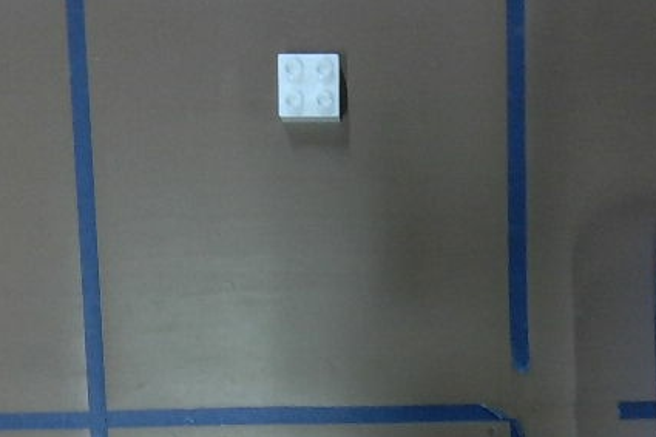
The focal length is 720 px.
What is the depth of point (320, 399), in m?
0.413
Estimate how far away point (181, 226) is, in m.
0.407
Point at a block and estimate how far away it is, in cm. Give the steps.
Position in the image: (314, 87)
Opposite edges: (309, 54), (309, 121)
Size in the image = 121 − 54 = 67 px
Physical size ≈ 3.4 cm
Distance from the camera = focal length × physical size / size in the image = 720 × 3.4 / 67 = 36.5 cm
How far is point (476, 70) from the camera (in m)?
0.397
